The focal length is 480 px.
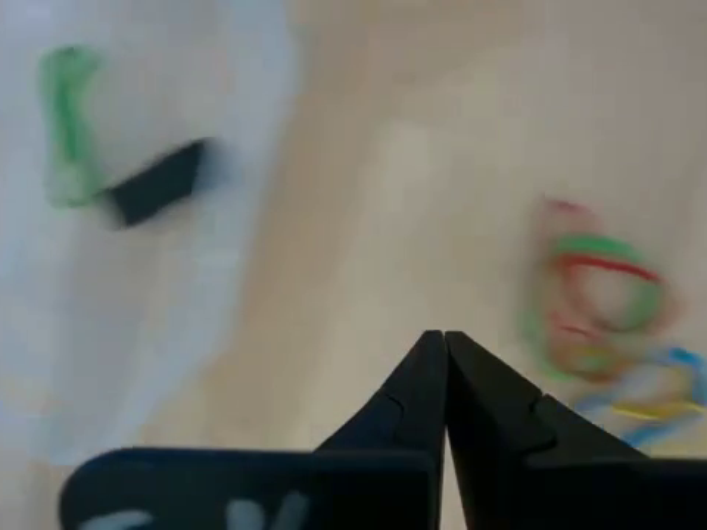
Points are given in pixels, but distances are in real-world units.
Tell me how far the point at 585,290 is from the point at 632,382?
0.05m

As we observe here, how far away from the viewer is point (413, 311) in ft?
0.72

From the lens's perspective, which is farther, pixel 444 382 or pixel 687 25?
pixel 687 25

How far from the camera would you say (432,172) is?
211 mm

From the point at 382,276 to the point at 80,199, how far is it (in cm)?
15.7

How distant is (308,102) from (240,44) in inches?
1.62

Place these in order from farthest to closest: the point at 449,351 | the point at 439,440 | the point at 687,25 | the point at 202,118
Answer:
the point at 202,118 > the point at 687,25 > the point at 449,351 > the point at 439,440

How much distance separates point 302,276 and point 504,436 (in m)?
0.17

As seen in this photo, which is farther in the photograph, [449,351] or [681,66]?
[681,66]

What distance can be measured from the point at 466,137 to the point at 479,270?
0.193 ft

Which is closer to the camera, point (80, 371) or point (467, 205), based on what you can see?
point (467, 205)

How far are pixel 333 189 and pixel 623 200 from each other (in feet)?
0.42

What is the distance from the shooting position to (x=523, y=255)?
0.21m

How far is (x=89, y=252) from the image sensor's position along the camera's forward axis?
250 millimetres

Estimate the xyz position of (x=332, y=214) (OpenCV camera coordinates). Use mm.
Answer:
(-9, -23, 223)

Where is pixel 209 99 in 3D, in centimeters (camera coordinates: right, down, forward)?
(-6.7, -7.7, 22.7)

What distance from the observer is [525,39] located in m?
0.20

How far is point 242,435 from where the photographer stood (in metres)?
0.25

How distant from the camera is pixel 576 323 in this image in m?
0.20

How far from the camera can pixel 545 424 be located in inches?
2.44

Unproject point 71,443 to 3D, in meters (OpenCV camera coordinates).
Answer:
(-0.154, 0.098, 0.268)

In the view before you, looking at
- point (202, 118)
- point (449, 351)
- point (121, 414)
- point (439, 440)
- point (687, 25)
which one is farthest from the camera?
point (121, 414)

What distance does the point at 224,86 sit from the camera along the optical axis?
0.23m
